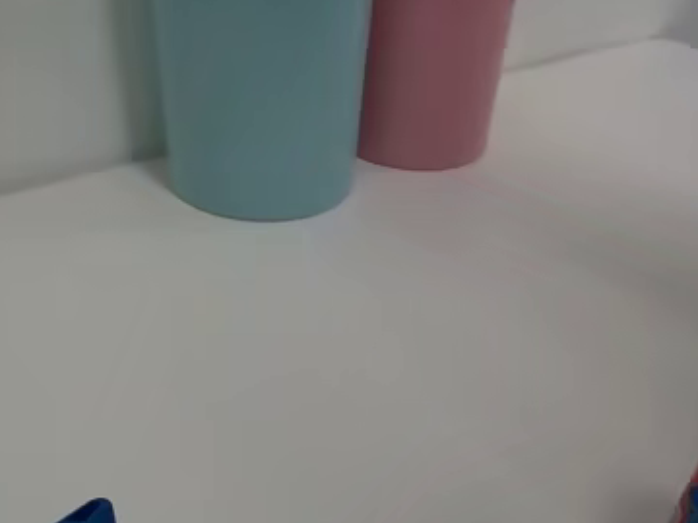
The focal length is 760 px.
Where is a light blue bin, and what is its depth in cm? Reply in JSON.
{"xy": [260, 10], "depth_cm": 48.7}
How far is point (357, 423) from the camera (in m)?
0.415
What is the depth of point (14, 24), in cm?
52.3
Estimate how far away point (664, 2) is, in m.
1.079
